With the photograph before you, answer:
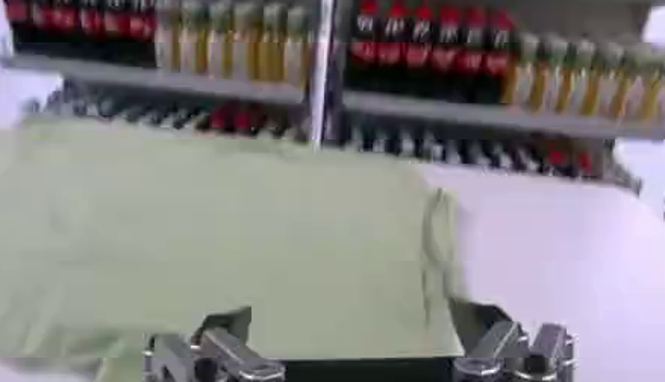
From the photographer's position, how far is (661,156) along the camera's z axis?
181.4 centimetres

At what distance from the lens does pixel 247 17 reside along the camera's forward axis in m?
1.01

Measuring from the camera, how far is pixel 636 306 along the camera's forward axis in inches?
14.71

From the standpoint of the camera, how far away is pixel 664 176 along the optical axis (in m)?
1.85
